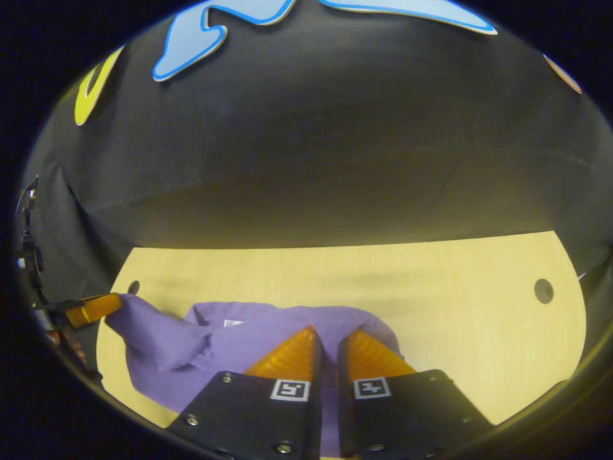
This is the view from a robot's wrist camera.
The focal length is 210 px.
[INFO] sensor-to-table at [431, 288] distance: 10.7 inches
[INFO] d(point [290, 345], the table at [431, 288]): 10.4 inches
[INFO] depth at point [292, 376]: 2.9 inches
